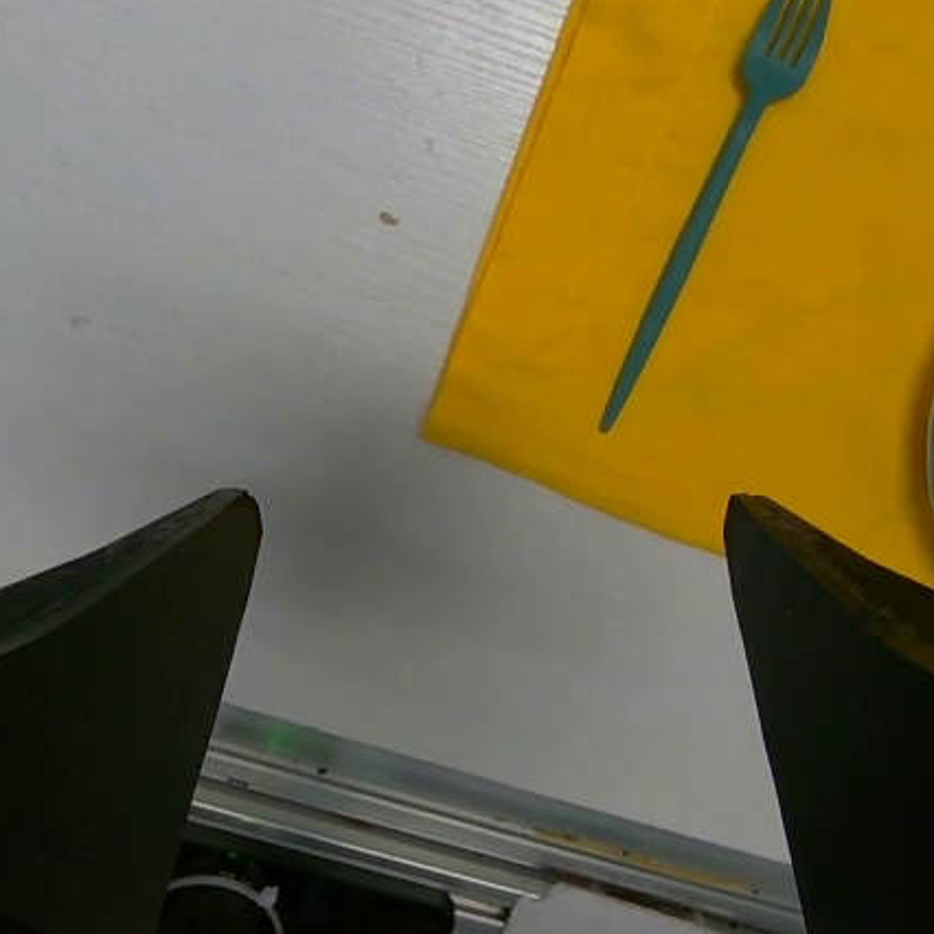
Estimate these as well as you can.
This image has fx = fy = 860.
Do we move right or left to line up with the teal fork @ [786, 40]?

Should be right.

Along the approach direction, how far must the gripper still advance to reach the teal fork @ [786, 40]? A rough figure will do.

The teal fork @ [786, 40]: 0.20 m.

